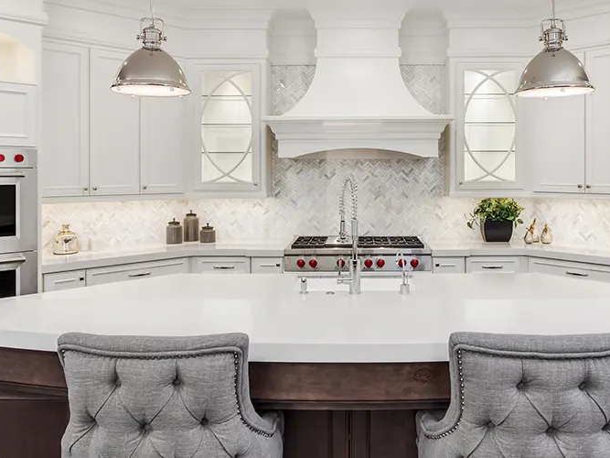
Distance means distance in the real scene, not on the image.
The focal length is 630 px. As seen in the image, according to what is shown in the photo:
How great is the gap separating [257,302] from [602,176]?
3.27 metres

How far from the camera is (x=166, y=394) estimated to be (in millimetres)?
1541

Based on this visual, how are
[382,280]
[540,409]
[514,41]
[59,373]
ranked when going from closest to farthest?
1. [540,409]
2. [59,373]
3. [382,280]
4. [514,41]

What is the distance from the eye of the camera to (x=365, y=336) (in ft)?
5.67

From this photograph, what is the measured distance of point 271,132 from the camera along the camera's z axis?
17.5 ft

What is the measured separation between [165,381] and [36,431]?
0.75 meters

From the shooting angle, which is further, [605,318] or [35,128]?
[35,128]

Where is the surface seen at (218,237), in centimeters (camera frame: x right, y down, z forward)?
(-75, 8, 561)

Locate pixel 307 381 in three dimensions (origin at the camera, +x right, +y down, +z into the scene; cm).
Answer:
(1, 41, 171)

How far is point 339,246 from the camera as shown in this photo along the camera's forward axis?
4.80 meters

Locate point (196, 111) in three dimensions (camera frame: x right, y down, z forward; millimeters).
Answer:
(-873, -952, 5202)

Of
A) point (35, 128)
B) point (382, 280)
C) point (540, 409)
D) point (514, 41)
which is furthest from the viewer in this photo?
point (514, 41)

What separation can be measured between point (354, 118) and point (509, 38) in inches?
57.6

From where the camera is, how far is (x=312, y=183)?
5.54 meters

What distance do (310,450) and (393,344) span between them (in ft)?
1.57

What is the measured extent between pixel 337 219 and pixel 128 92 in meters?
2.93

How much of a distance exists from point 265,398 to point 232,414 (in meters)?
0.17

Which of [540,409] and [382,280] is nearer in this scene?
[540,409]

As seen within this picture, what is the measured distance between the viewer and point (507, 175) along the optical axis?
5.01 metres

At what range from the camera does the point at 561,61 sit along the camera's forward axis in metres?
2.54

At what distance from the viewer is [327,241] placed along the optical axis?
5140 millimetres

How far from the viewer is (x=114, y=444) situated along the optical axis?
1.59 m

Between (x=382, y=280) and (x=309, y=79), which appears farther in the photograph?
(x=309, y=79)
